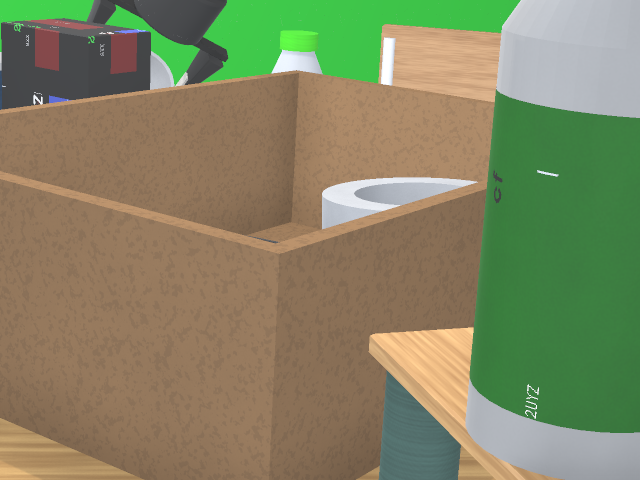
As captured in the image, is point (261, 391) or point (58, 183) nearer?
point (261, 391)

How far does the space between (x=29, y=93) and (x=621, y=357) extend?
0.64m

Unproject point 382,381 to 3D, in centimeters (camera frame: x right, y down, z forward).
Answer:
(2.8, 6.4, 57.5)

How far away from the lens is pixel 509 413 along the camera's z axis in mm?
346

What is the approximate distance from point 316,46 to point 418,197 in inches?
9.54

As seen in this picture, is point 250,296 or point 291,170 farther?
point 291,170

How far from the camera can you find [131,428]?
0.56 m

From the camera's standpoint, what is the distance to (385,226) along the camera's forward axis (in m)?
0.55

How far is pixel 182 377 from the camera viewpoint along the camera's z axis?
1.757 ft

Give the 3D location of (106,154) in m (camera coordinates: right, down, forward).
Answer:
(-0.137, -0.055, 0.811)

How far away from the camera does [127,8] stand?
1113 millimetres

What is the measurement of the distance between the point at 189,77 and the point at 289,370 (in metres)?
0.70

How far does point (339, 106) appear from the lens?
941 millimetres

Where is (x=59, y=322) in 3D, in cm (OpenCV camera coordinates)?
(-11.9, 3.8, 57.7)

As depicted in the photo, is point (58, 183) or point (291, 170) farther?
point (291, 170)

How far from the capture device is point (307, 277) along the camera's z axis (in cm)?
50.9

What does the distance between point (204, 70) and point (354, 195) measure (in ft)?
1.46

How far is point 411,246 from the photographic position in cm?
57.1

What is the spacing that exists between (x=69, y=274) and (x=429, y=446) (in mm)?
208

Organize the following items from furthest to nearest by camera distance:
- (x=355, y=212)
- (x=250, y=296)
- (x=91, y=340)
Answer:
(x=355, y=212) → (x=91, y=340) → (x=250, y=296)

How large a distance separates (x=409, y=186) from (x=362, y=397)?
0.25 metres

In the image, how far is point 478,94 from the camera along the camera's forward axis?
2.99m

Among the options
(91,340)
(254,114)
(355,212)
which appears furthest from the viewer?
(254,114)
